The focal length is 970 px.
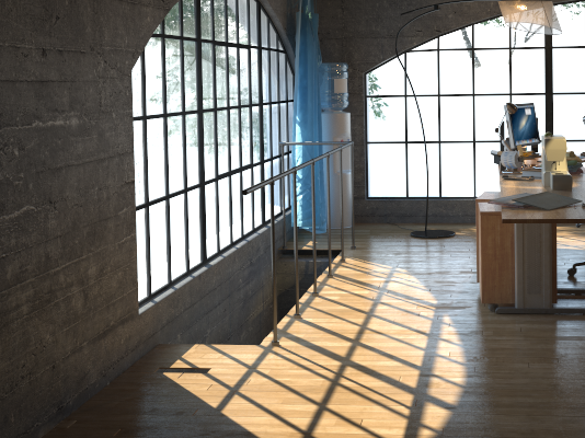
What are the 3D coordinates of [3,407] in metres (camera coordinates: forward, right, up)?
(3.55, -0.99, -0.64)

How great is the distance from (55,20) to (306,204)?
4267 millimetres

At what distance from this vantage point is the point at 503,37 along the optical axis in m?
22.8

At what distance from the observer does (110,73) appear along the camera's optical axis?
4.37m

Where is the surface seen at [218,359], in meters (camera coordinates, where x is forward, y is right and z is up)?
(4.74, -0.34, -0.66)

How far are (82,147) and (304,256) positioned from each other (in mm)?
3832

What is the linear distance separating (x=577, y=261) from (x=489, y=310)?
5.30 feet

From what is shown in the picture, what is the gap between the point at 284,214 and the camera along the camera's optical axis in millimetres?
7656

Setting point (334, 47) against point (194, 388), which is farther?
point (334, 47)

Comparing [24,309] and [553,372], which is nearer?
[24,309]

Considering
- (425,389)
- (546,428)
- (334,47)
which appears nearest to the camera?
(546,428)

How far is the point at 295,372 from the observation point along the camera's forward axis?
4474 mm

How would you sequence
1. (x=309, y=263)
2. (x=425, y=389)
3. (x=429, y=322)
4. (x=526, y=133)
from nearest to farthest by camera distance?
(x=425, y=389) → (x=429, y=322) → (x=526, y=133) → (x=309, y=263)

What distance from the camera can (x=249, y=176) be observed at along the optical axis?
1840 cm

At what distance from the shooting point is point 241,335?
6.66 metres

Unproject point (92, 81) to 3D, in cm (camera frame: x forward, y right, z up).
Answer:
(419, -85, 59)

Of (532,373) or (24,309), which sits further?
(532,373)

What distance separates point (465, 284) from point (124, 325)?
2434mm

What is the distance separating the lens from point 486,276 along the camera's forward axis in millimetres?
5390

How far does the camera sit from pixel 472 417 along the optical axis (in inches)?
149

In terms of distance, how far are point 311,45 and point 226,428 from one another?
470 centimetres

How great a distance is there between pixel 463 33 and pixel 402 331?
26985 millimetres

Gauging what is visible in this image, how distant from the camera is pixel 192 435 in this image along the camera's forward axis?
3766 mm
